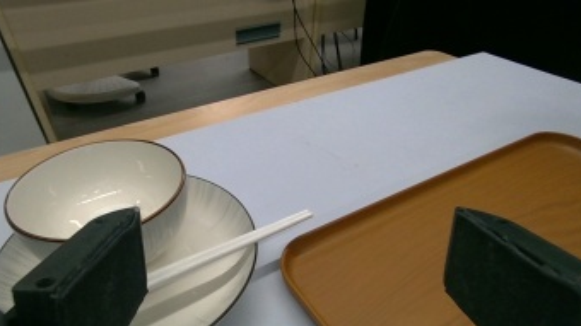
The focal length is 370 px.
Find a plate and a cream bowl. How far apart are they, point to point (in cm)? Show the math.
Plate: pixel (181, 309), depth ≈ 24.6 cm
Cream bowl: pixel (106, 176), depth ≈ 28.5 cm
Difference in the image plane ≈ 11.3 cm
Depth difference = 28.5 - 24.6 = 3.9 cm
Distance = √(difference in the image plane² + depth difference²) = √(11.3² + 3.9²) = 12.0 cm
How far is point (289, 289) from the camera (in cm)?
25.6
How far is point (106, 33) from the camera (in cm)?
121.0
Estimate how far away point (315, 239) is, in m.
0.293
